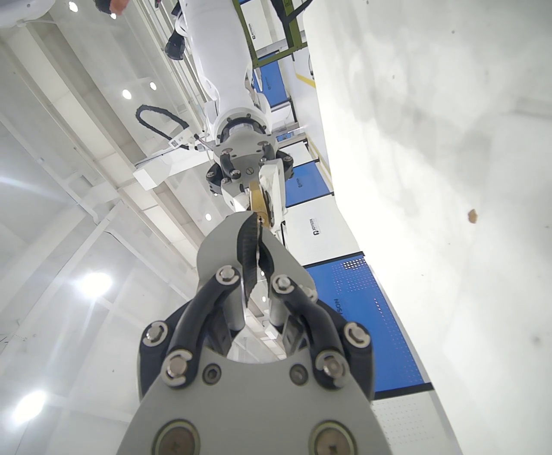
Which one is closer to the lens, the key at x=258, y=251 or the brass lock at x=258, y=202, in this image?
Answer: The key.
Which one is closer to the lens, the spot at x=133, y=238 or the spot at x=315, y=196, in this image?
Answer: The spot at x=133, y=238.
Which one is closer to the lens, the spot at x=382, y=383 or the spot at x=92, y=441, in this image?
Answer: The spot at x=382, y=383.
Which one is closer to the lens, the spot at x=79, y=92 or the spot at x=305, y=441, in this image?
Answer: The spot at x=305, y=441.
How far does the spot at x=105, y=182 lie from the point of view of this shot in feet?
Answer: 10.3 ft.
